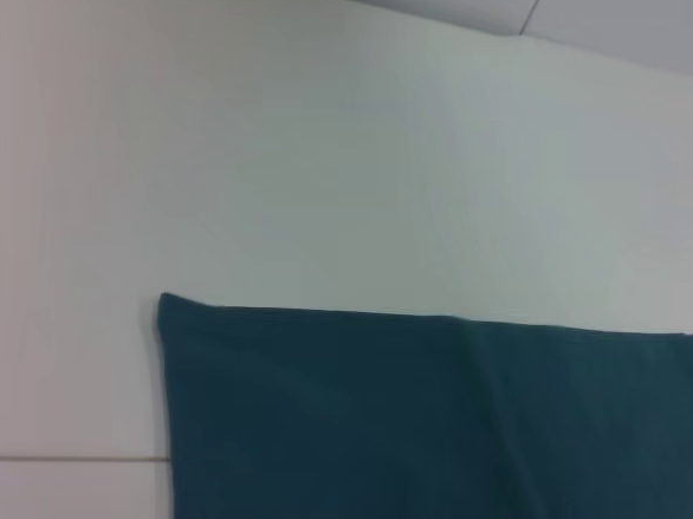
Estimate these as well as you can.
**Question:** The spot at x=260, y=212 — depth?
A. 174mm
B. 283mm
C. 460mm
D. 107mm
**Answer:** C

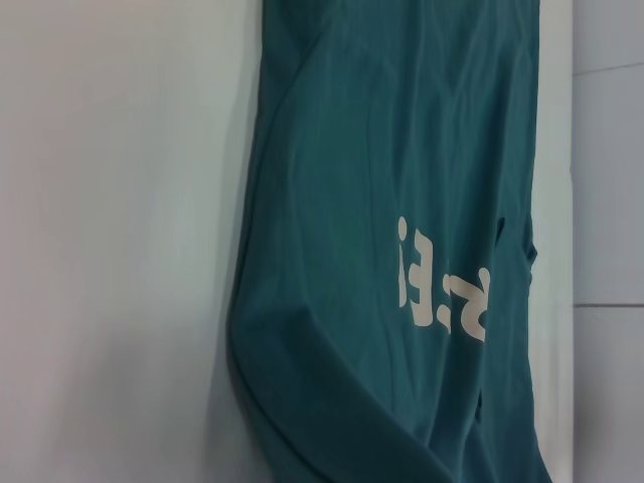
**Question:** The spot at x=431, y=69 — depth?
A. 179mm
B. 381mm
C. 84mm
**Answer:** B

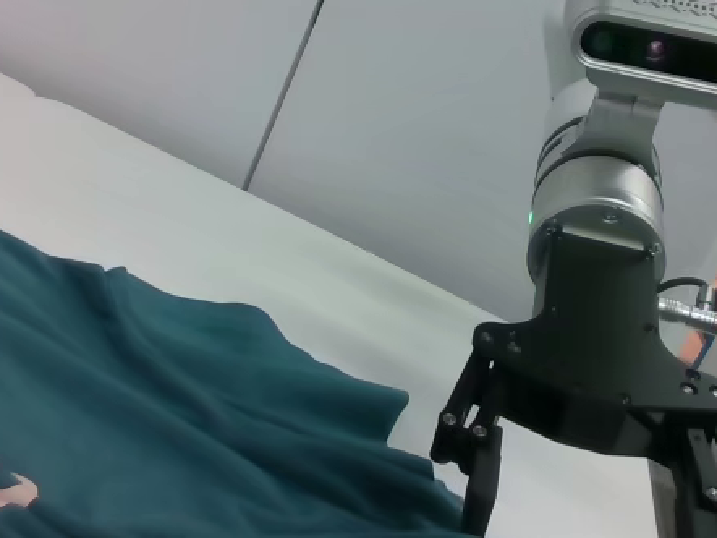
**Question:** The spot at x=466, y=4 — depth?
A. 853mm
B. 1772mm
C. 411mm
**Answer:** A

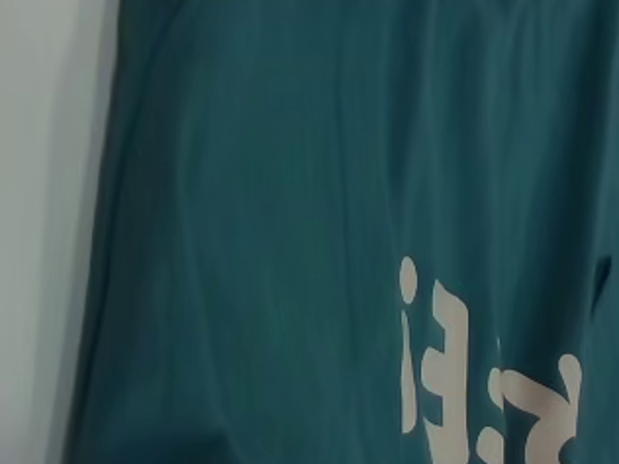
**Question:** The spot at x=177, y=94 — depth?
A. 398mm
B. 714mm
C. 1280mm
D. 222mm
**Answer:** D

